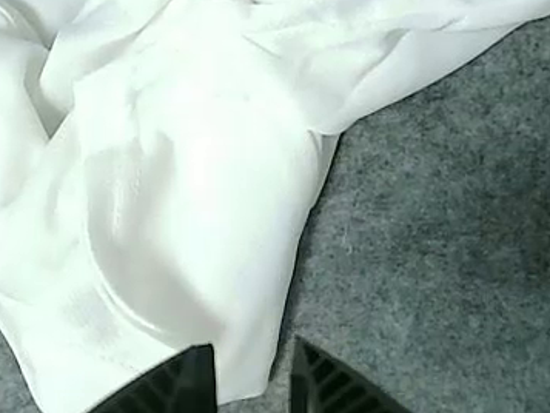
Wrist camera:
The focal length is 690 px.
camera proximity the surface at [413, 299] vs the surface at [201, 375] ... surface at [201, 375]
distance from the surface at [484, 275] to the surface at [201, 375] (cm) ... 13.5
measured distance the surface at [536, 230] to the surface at [176, 48] (cm) ... 12.7
the surface at [484, 275] observed depth (cm) ... 22.7
the surface at [176, 48] camera distance (cm) ... 20.4
estimated depth of the surface at [536, 230] (cm) ... 22.7
the surface at [42, 108] camera depth (cm) ... 21.4
